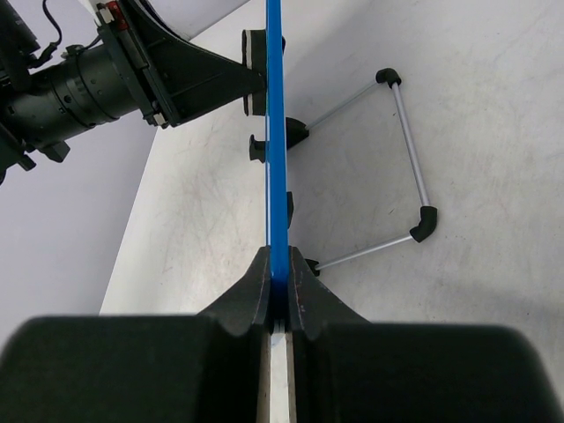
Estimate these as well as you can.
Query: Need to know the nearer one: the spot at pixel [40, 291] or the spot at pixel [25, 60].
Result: spot at pixel [25, 60]
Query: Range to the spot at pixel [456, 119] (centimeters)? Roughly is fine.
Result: 24
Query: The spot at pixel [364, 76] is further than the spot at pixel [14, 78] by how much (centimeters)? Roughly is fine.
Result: 6
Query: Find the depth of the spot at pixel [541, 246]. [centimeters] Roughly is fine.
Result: 19
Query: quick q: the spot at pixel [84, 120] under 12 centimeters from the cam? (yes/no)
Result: No.
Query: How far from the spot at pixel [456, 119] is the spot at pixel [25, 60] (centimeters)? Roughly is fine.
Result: 33
